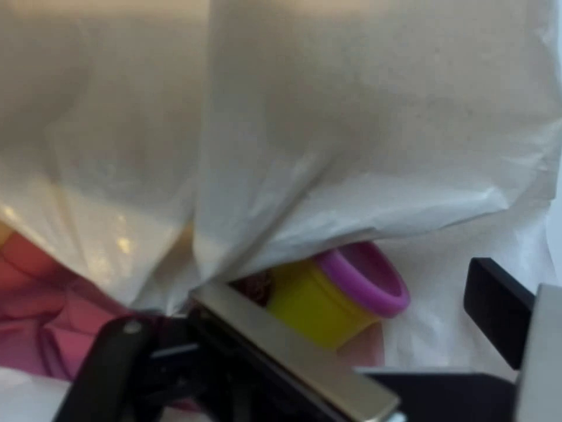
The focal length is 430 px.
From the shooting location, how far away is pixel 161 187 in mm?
119

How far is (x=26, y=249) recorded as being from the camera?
0.163 metres

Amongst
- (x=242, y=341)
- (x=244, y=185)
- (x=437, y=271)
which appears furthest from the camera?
(x=437, y=271)

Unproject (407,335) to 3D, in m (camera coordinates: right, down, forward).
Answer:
(0.054, 0.053, 0.185)

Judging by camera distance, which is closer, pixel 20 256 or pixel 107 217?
pixel 107 217

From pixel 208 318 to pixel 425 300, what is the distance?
0.363 feet

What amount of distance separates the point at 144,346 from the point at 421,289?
12.6 centimetres

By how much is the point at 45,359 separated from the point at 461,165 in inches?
5.89

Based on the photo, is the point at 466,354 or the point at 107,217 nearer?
the point at 107,217

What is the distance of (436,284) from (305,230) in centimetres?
8.8

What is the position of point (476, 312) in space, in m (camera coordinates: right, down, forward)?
(0.071, 0.037, 0.157)

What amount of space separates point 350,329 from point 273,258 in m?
0.036

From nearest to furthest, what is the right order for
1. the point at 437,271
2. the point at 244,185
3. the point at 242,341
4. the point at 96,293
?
the point at 242,341, the point at 244,185, the point at 96,293, the point at 437,271

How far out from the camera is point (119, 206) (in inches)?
4.73

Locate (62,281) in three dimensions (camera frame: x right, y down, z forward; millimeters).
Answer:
(-83, 27, 162)

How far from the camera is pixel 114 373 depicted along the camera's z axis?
3.39 inches

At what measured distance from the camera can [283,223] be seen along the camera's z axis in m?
0.123

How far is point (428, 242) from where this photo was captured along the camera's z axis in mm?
180

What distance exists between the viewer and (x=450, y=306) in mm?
183

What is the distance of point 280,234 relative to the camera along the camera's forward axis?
12.3 cm

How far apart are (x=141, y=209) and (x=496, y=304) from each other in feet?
0.386

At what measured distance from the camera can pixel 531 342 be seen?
0.096 m

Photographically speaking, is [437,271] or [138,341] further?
[437,271]
